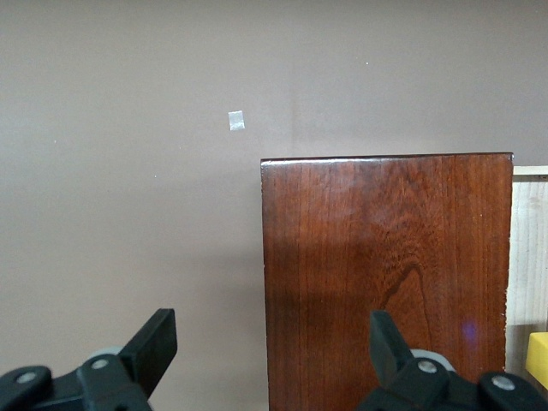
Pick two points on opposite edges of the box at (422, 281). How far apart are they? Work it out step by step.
Real size ≈ 25.4 cm
Opposite edges: (265, 286), (508, 279)
Size in the image = √((508 − 265)² + (286 − 279)²) = 243 px
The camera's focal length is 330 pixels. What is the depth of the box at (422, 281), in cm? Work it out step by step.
Depth = focal length × real size / size in the image = 330 × 25.4 / 243 = 34.5 cm
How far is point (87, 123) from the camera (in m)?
0.558
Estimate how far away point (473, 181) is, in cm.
33.6
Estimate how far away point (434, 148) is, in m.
0.537
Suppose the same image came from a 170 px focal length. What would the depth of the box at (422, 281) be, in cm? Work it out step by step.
Depth = focal length × real size / size in the image = 170 × 25.4 / 243 = 17.8 cm
